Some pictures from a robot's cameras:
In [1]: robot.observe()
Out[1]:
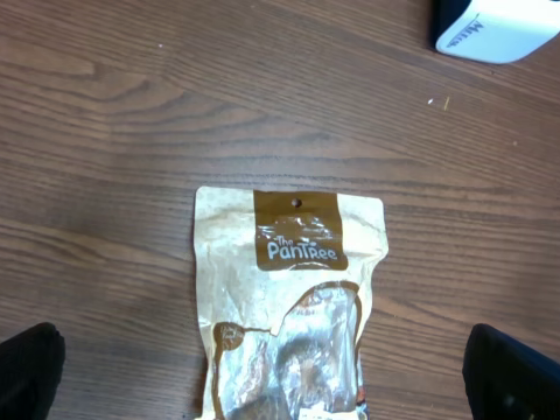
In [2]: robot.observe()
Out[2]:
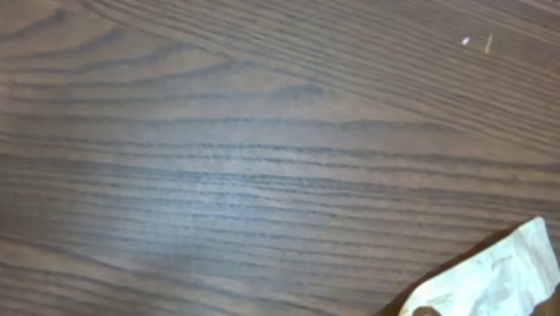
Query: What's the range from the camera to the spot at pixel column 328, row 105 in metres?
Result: I'd say 0.321 m.
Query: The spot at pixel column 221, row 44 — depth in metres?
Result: 0.304 m.
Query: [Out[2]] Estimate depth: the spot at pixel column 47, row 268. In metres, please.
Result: Maybe 0.260 m.
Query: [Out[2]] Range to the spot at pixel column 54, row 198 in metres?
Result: 0.266 m or so.
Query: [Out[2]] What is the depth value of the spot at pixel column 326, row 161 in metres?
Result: Somewhere near 0.316 m.
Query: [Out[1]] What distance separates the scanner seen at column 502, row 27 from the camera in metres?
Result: That's 0.308 m.
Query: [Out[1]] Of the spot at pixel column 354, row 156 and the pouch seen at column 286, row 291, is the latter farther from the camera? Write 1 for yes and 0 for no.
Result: 0
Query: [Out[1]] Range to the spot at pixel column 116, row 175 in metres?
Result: 0.268 m from the camera.
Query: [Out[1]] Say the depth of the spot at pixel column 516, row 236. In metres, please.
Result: 0.364 m.
